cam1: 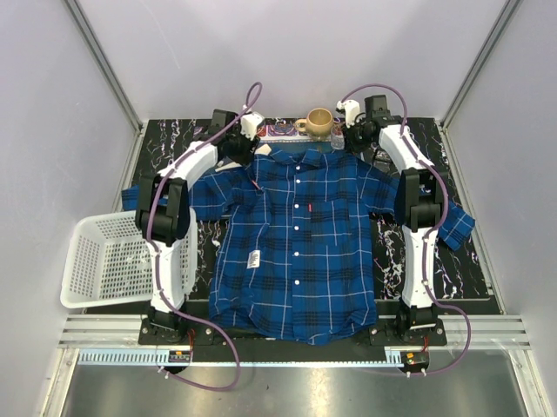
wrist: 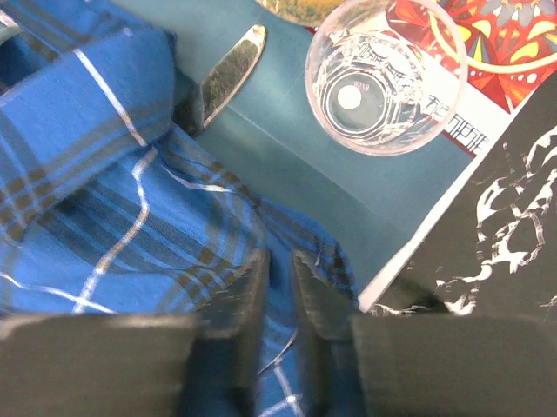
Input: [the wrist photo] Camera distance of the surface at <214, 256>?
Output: 180 mm
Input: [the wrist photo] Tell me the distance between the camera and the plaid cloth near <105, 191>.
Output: 174 mm
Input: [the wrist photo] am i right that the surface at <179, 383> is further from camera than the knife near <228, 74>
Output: No
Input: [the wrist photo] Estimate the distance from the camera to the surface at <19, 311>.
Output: 195 mm
